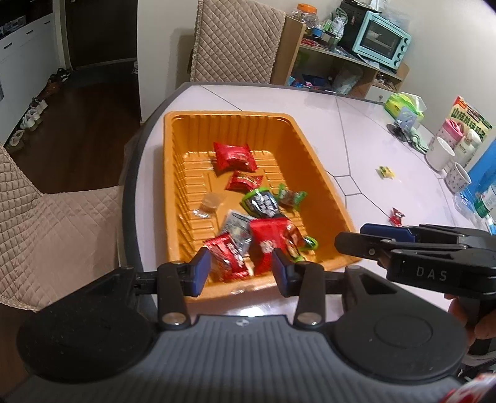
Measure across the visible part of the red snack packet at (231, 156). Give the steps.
True size ~ 6.0 cm
Edge pixels: (216, 156), (253, 157)
Size in the image = sqrt((253 - 216)**2 + (157 - 156)**2) = 37 px
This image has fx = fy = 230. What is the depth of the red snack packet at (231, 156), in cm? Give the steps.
Depth = focal length * true size / size in the image = 230 * 6.0 / 37 = 37.3 cm
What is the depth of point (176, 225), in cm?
22.1
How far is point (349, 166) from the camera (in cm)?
44.6
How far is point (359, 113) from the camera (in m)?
0.632
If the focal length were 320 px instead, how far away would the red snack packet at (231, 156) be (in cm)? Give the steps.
Depth = focal length * true size / size in the image = 320 * 6.0 / 37 = 51.9 cm
